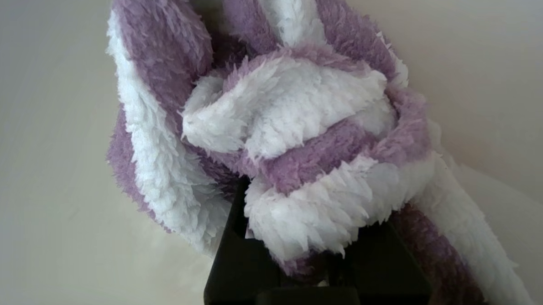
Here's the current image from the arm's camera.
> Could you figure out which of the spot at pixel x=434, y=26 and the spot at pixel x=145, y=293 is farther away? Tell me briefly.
Farther: the spot at pixel x=145, y=293
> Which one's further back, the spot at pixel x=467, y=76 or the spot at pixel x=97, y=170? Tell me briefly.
The spot at pixel x=97, y=170, I'd say.
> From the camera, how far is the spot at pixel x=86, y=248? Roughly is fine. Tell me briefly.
The camera is 16 centimeters from the spot at pixel x=86, y=248.
